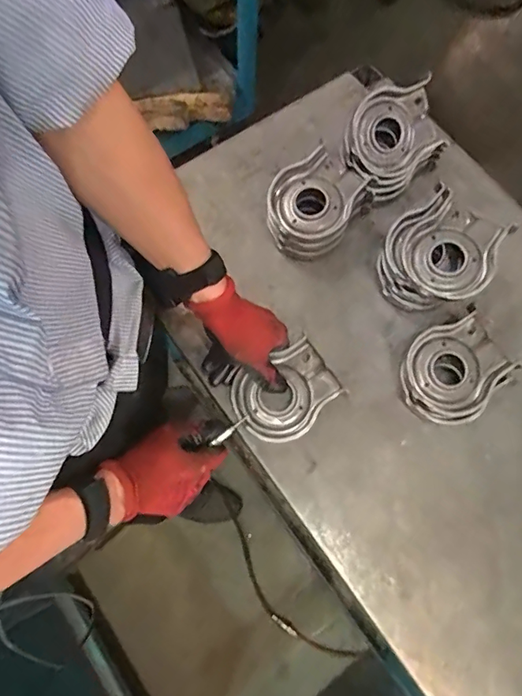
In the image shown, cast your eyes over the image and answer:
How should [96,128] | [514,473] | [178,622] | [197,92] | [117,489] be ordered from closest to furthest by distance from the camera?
[96,128], [117,489], [514,473], [178,622], [197,92]

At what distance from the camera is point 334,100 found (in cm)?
71.0

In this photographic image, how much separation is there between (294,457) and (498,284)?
364 millimetres

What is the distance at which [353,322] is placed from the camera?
1.941 ft

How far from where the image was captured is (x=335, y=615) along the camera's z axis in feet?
3.719

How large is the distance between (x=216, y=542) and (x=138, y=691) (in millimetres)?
354

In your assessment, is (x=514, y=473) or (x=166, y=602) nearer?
(x=514, y=473)

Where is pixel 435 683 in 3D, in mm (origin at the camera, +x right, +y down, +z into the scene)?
(178, 343, 466)

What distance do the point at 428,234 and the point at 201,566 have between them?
1.014 metres

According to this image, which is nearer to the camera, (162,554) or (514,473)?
(514,473)

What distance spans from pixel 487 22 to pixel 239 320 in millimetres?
2001

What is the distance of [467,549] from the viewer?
502 mm

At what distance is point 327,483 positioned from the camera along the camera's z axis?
0.516m

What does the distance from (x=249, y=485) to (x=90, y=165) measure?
99.6 cm

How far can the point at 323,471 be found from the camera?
0.519 m

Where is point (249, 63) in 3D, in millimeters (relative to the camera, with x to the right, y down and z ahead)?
(-32, -815, 1306)

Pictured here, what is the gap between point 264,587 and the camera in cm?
115.4

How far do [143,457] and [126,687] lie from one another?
0.867 m

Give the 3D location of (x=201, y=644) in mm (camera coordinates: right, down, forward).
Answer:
(-145, 720, 1106)

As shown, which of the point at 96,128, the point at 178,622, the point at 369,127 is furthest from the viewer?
the point at 178,622

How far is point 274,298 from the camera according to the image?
1.973ft

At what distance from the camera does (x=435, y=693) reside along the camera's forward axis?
1.521 ft
